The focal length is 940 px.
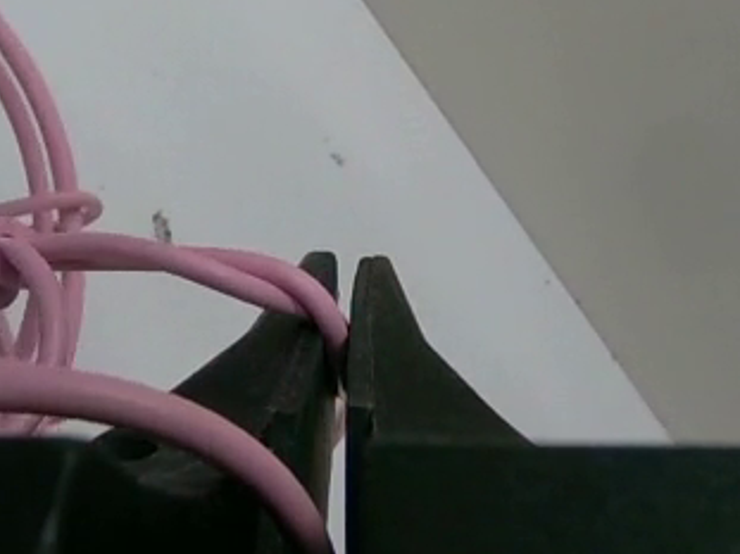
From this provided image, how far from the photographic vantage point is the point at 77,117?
51.2 cm

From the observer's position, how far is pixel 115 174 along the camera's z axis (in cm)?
51.8

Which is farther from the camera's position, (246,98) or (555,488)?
(246,98)

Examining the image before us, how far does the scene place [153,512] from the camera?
0.143ft

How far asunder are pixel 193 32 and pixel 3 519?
23.53 inches

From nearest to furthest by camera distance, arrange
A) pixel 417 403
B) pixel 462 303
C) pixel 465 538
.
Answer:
pixel 465 538, pixel 417 403, pixel 462 303

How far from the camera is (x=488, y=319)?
2.331 ft

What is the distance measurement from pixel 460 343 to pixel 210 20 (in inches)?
11.23

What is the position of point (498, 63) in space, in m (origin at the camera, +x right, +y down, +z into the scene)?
(0.101, -0.167, 0.716)

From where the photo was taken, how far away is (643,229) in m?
0.734

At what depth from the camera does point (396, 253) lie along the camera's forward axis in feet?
2.173

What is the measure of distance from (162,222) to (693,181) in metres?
0.395

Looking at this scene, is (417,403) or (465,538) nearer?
(465,538)

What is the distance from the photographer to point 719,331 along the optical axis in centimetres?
75.2

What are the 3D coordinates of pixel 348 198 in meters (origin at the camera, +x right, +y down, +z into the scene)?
(-0.015, -0.055, 0.646)

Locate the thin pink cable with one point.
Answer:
[151, 255]

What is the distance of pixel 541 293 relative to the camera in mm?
773

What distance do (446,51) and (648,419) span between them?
36.1 cm
